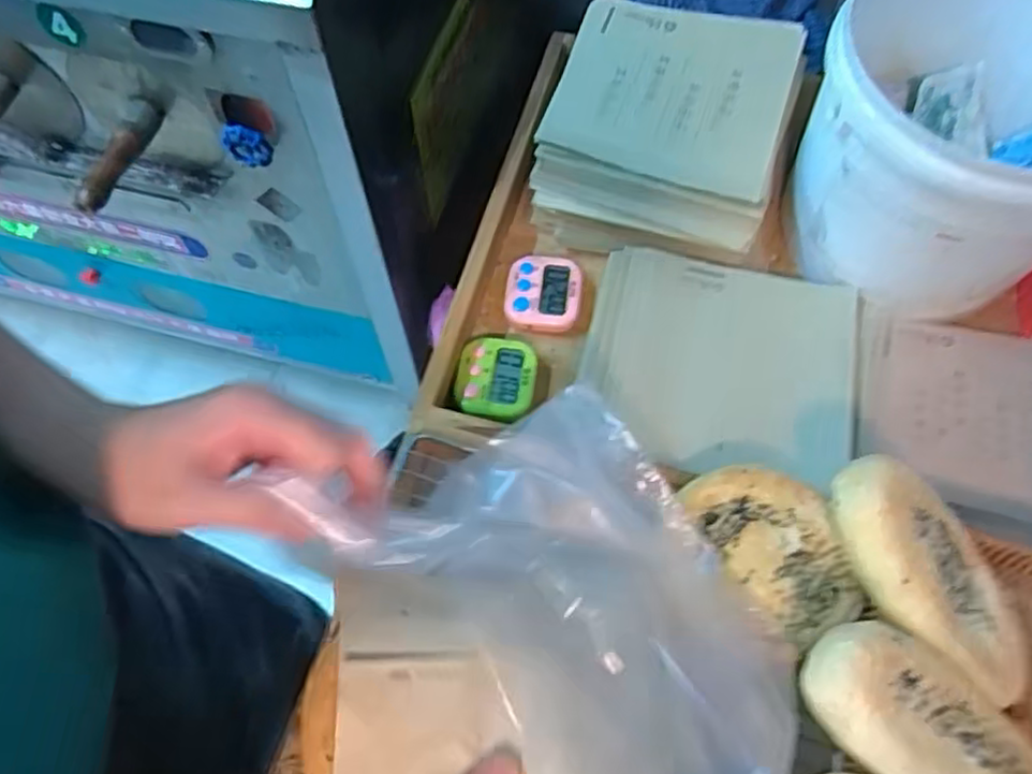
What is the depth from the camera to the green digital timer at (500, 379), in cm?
56.8
